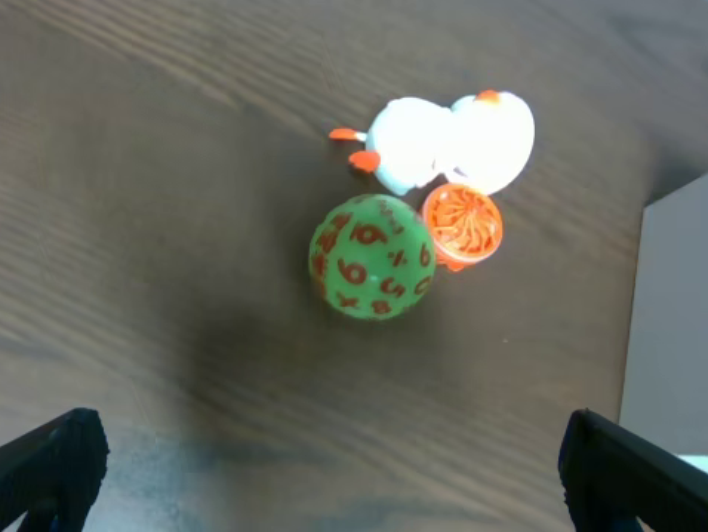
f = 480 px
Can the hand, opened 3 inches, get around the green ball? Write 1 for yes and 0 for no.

1

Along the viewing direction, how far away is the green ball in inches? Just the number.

9.0

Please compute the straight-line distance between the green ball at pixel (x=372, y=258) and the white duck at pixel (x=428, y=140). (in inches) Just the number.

3.6

